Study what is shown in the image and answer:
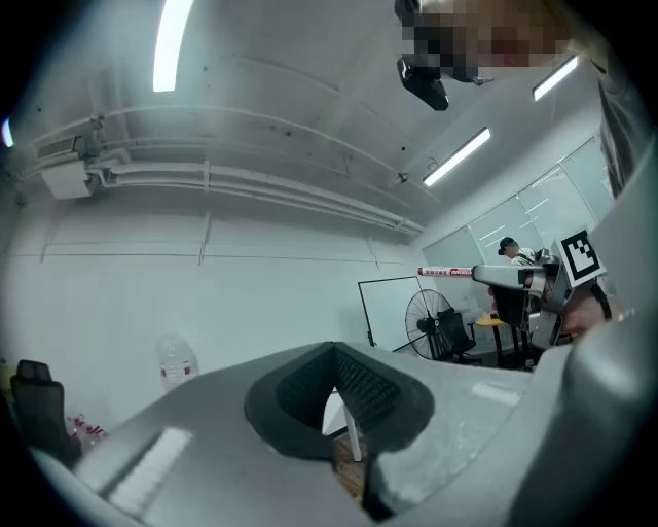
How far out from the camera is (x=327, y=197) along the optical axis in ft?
5.596

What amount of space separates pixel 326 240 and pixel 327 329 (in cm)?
120.9

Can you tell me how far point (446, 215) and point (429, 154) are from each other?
4.069 ft

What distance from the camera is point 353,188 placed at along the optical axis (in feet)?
9.125

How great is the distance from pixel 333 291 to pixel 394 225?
1.601 m

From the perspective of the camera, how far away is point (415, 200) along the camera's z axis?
10.268ft

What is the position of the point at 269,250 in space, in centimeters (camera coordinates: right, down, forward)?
(-68.9, -16.0, 169.6)

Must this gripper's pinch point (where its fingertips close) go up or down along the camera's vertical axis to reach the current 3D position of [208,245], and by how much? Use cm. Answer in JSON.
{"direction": "up", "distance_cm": 25.2}

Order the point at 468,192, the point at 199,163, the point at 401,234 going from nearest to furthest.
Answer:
1. the point at 199,163
2. the point at 468,192
3. the point at 401,234

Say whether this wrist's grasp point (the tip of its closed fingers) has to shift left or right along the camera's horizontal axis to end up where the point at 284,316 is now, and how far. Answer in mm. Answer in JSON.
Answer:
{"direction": "left", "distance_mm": 472}

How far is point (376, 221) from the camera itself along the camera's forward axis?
2362mm

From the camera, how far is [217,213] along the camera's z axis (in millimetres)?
1551

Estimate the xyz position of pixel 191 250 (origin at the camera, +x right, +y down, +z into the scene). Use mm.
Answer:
(-1392, -141, 1251)

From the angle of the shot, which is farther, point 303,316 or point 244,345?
point 303,316

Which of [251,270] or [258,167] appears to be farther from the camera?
[258,167]

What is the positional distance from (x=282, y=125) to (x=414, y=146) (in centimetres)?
210.8

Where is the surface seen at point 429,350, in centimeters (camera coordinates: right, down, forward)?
(116.3, 101.1, 150.8)

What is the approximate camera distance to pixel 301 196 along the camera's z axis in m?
1.659

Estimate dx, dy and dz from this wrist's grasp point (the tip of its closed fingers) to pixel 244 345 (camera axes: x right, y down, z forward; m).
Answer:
(-0.781, 0.671, 1.087)

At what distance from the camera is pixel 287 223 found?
78.22 inches

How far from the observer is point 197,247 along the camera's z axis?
1296 mm

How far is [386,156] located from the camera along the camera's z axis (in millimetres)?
2231

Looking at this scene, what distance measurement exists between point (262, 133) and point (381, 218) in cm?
214.3

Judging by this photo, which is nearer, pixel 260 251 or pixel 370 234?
pixel 260 251

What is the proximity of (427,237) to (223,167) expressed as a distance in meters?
3.564

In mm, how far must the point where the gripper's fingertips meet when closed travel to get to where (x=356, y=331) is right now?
1896

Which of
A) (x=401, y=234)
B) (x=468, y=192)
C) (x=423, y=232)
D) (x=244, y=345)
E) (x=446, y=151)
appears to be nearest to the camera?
(x=244, y=345)
